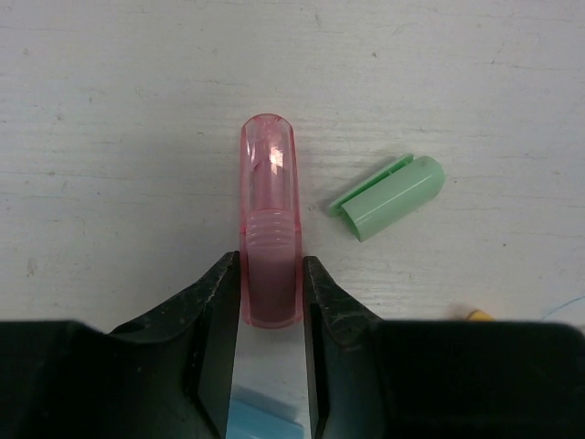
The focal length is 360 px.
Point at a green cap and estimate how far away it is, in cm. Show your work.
Location: (407, 183)
Opposite edges: (374, 174), (402, 216)
Apparent size = sqrt((402 - 374)**2 + (216 - 174)**2) = 50 px
Physical size ~ 1.9 cm
Depth = focal length * physical size / apparent size = 360 * 1.9 / 50 = 13.7 cm
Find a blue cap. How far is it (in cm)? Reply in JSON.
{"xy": [249, 422], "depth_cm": 14.7}
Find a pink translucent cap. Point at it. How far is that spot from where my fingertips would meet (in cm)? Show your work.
Where the fingertips would meet: pixel (272, 263), depth ~ 14.9 cm
Pink translucent cap: pixel (271, 251), depth ~ 13.9 cm
Ahead = object depth - fingertip depth = 13.9 - 14.9 = -1.0 cm
Right of the fingertips ~ 0.0 cm
Down from the fingertips ~ -0.6 cm
Total distance = sqrt(ahead**2 + right**2 + down**2) = sqrt((-1.0)**2 + 0.0**2 + (-0.6)**2) = 1.2 cm
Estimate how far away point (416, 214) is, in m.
0.15
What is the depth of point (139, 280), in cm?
15.3
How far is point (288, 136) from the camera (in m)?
0.14
